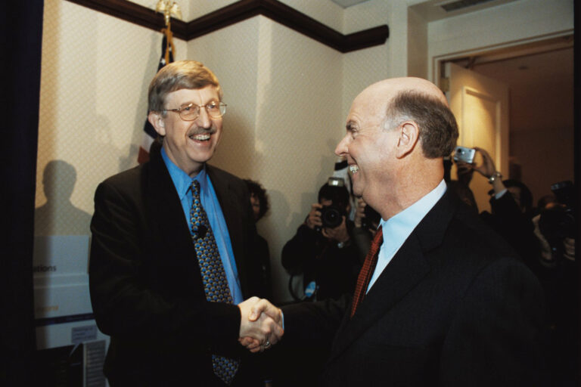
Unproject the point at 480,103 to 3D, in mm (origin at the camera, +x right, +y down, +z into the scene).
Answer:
(1501, -716, 3834)

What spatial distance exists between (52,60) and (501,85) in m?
3.52

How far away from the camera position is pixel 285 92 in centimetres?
315

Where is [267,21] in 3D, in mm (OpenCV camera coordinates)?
(-143, -1067, 3002)

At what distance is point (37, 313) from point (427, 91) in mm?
2254

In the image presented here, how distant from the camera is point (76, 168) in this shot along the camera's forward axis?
2.69 meters

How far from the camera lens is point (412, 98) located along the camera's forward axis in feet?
3.86

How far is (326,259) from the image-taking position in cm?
268

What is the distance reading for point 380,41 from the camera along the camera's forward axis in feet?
11.2

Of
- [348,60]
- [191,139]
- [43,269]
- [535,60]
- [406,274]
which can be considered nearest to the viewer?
[406,274]

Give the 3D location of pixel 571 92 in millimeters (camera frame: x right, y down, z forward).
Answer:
(4011, -1441, 6910)

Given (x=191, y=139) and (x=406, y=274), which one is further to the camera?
(x=191, y=139)

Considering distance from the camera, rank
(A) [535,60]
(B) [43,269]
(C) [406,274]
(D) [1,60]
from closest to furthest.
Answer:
(C) [406,274] → (D) [1,60] → (B) [43,269] → (A) [535,60]

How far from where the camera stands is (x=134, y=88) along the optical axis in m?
3.01

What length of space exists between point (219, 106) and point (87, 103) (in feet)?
4.41

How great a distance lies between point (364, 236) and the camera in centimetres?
260

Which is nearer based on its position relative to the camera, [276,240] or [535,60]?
[276,240]

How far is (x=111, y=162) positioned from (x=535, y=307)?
250cm

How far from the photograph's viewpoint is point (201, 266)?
1549 mm

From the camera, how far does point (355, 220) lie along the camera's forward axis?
2865 mm

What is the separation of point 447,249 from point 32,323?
1.40 m

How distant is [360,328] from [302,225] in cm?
185

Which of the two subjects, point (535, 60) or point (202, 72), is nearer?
point (202, 72)
